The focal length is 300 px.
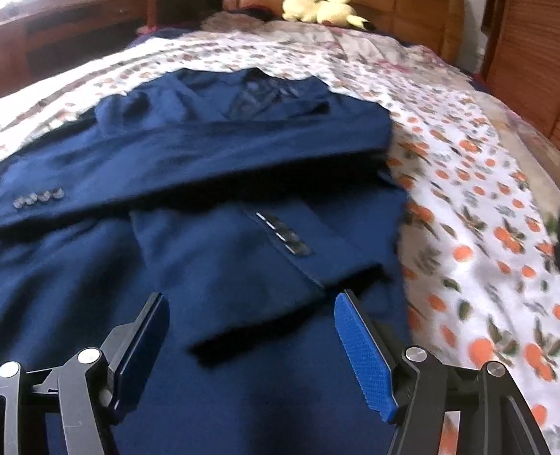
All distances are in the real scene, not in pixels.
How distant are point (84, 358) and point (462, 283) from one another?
0.278 m

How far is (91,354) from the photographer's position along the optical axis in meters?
0.064

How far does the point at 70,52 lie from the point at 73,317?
158.0 centimetres

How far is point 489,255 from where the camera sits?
25.3 cm

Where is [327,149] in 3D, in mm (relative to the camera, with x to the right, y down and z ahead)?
(49, -78, 292)

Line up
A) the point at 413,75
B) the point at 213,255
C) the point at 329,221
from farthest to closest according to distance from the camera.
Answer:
the point at 413,75
the point at 329,221
the point at 213,255

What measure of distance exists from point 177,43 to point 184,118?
33.46 inches

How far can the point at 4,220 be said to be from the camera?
7.17 inches

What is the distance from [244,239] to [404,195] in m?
0.175

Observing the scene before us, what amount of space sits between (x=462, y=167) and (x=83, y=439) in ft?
1.637

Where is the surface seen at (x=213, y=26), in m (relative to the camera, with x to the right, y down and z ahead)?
(-0.313, -1.017, 1.230)

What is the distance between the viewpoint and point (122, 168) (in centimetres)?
25.0

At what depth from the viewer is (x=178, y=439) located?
0.341ft

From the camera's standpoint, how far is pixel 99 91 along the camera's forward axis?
0.470 m

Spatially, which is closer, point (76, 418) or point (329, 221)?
point (76, 418)

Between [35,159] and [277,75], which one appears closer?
[35,159]

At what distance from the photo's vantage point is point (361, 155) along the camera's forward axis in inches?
11.87

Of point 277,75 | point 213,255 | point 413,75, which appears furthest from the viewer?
point 413,75

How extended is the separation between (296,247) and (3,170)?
371 mm

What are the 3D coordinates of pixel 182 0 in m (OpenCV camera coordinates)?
(-0.460, -1.132, 1.102)

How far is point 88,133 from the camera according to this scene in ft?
1.077

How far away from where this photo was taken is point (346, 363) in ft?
0.460
